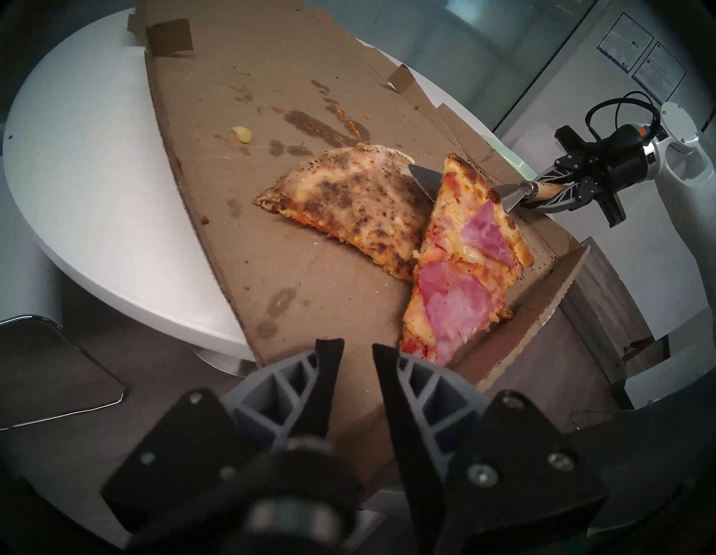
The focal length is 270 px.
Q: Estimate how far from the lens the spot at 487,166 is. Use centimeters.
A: Approximately 41.3 centimeters.
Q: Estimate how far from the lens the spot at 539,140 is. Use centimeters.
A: Approximately 154.9 centimeters.
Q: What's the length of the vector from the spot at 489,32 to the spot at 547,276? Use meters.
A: Approximately 1.364 meters.
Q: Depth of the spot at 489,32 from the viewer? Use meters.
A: Approximately 1.005 meters.
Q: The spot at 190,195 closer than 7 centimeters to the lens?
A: No.
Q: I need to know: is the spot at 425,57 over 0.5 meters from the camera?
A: Yes.
